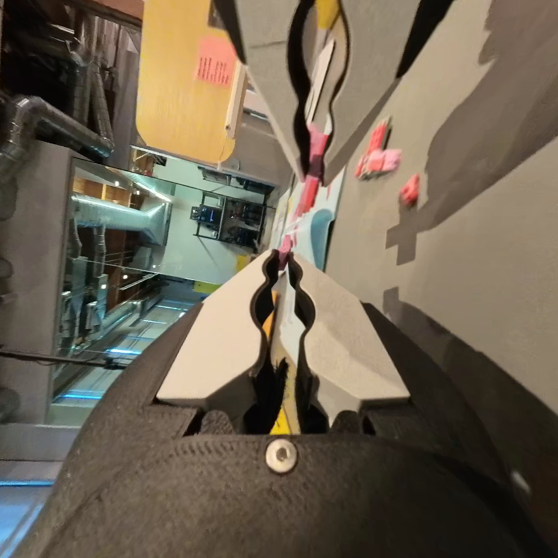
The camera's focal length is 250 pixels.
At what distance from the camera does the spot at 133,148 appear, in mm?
It's 3831 mm away.
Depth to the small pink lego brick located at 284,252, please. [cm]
Looks like 14.2 cm.
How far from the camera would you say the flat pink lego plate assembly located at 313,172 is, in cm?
The depth is 14.5 cm.
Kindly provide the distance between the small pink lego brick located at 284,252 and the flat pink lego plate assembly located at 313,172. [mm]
Best guess: 49 mm.
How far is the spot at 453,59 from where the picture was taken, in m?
Its depth is about 0.168 m.
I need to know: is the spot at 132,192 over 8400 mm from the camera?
No.
